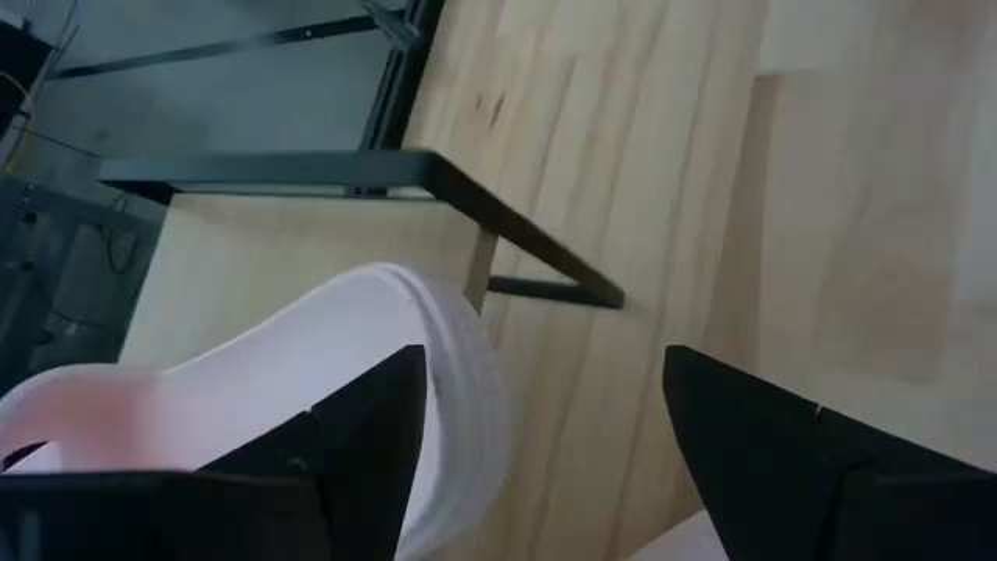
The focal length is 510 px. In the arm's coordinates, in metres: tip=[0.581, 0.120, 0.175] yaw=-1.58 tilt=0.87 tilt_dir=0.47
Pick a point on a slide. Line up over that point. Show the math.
Slide: pixel (313, 382)
Going straight down, the gripper lands at: (687, 441)
Error right in the picture ≈ -0.081 m
Error up in the picture ≈ 0.007 m
Picture right, in the arm's axes = (cos(yaw), sin(yaw)) = (cos(-1.58), sin(-1.58)) = (-0.009, -1.000)
Picture up, in the arm's axes = (-sin(yaw), cos(yaw)) = (1.000, -0.009)
Move = error right × picture right + error up × picture up = -0.081 × (-0.009, -1.000) + 0.007 × (1.000, -0.009) = (0.008, 0.081) m
Target = tip + move = (0.581, 0.120) + (0.008, 0.081) = (0.589, 0.201) m
Distance to move = √(0.008² + 0.081²) = 0.081 m
Already lined up (within 0.02 m)? 0.081 ≥ 0.02, so no
